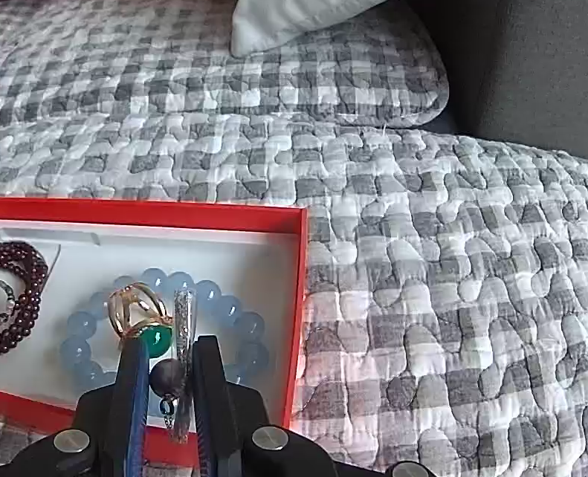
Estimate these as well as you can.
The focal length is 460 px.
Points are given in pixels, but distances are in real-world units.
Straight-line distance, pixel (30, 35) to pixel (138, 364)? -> About 527 mm, straight-line.
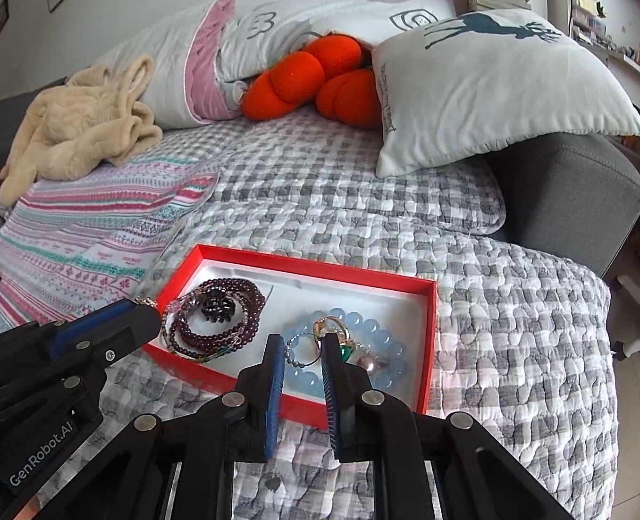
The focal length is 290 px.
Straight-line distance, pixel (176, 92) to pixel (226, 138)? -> About 211 mm, straight-line.
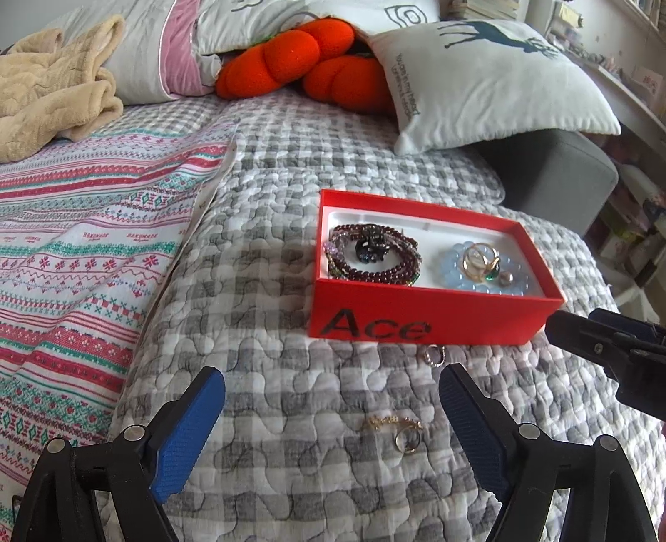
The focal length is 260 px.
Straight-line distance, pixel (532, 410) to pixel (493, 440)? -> About 166 mm, straight-line.
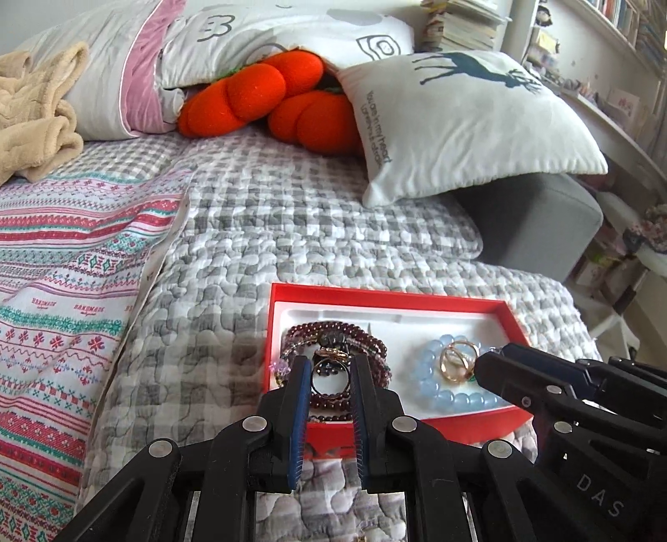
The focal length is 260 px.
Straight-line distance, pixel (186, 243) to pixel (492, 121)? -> About 415 mm, straight-line.
